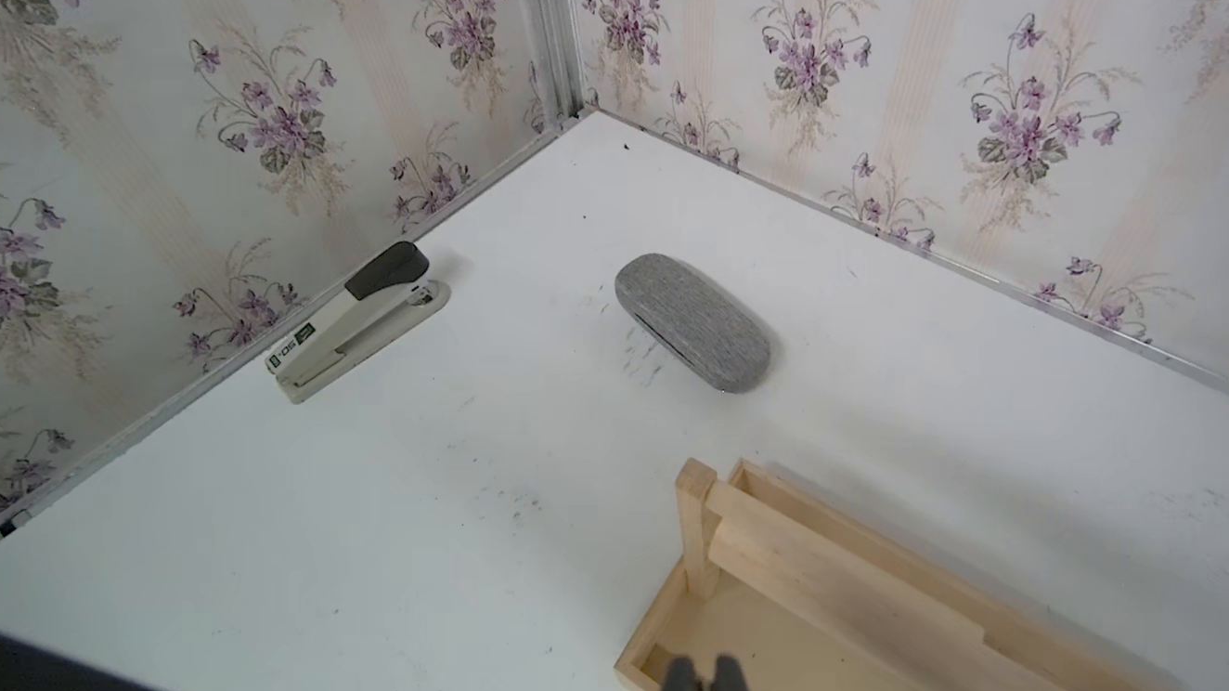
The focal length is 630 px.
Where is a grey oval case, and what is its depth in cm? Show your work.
Location: (665, 293)
Edge pixels: (629, 261), (761, 378)
Size in the image = √((761 − 629)² + (378 − 261)²) = 176 px
Physical size ≈ 15.8 cm
Depth = focal length × physical size / size in the image = 630 × 15.8 / 176 = 56.6 cm
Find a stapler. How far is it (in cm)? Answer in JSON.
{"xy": [386, 301], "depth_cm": 54.1}
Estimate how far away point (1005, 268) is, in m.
0.615
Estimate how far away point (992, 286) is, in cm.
61.2
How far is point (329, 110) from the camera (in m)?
0.603
